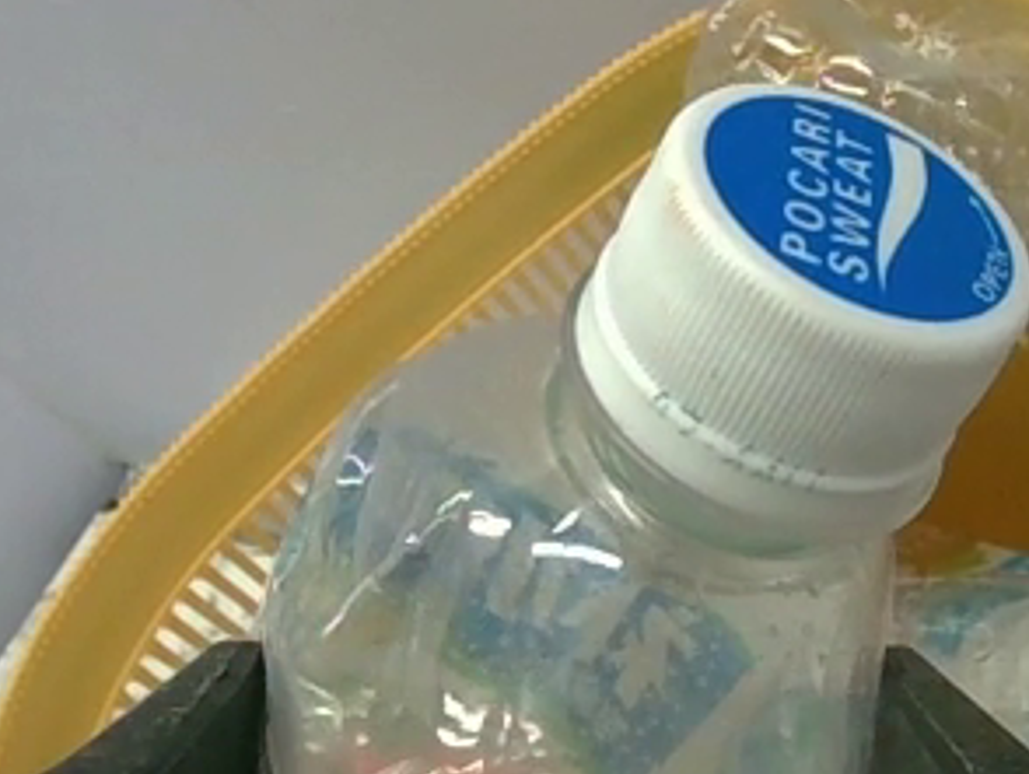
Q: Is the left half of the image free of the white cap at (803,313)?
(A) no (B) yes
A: B
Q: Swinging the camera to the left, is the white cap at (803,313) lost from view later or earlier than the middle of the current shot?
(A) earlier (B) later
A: A
